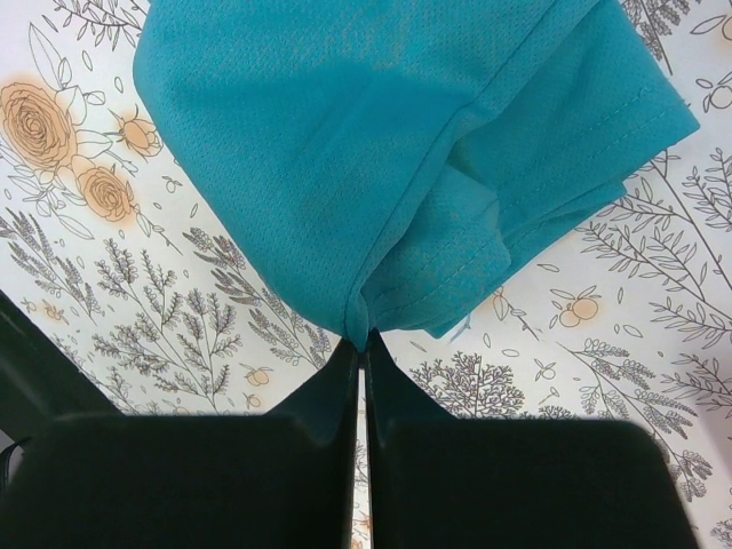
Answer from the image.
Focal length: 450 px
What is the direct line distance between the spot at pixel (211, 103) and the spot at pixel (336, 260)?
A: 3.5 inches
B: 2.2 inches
B: 2.2 inches
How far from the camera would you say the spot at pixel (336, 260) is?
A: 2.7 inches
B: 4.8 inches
B: 4.8 inches
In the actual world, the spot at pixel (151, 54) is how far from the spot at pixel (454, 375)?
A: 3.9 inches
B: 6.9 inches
B: 6.9 inches
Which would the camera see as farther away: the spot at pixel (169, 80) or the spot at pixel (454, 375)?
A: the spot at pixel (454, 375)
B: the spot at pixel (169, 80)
A: the spot at pixel (454, 375)
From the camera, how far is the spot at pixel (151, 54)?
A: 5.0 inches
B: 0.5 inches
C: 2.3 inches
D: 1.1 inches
A: 5.0 inches
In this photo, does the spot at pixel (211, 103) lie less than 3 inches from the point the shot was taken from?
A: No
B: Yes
A: No
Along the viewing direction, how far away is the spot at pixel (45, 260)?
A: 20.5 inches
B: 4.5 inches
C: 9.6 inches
C: 9.6 inches
